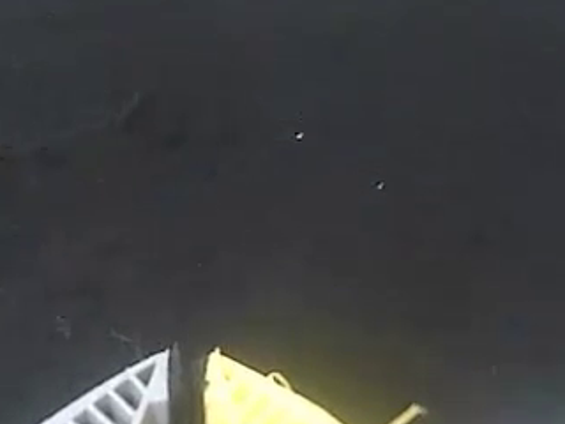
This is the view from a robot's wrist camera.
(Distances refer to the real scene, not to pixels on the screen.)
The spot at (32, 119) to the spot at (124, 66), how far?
Approx. 3.4 centimetres
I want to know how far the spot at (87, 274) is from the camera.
Approx. 20.5 centimetres
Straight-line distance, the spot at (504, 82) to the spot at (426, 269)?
Approx. 8.5 centimetres
